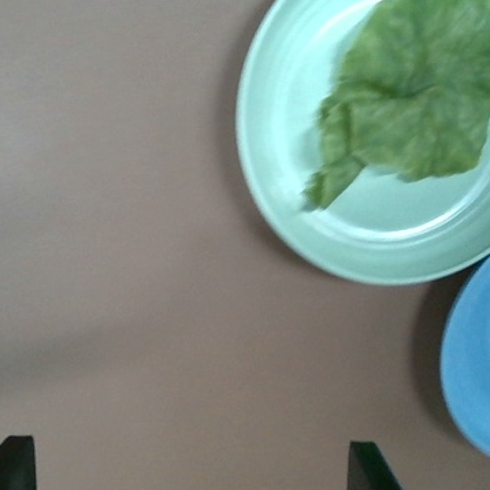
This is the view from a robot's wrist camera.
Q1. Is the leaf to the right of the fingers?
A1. yes

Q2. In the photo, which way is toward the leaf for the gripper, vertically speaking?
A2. up

